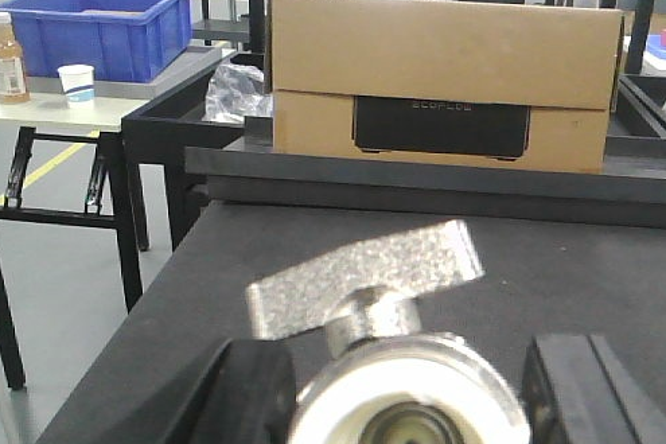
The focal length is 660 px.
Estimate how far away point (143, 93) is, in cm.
142.8
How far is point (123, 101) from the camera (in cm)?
141.0
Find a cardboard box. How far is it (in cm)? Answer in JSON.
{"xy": [440, 77], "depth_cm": 87.9}
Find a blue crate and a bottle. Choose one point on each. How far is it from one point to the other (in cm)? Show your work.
Blue crate: pixel (97, 23), depth ≈ 140.2 cm
Bottle: pixel (6, 57), depth ≈ 135.7 cm
Offset across the image ≈ 18.1 cm
Depth offset = 140.2 − 135.7 = 4.5 cm
Distance = √(offset across the image² + depth offset²) = √(18.1² + 4.5²) = 18.7 cm
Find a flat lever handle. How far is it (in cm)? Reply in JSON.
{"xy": [366, 279], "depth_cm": 15.5}
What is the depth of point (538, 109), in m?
0.90
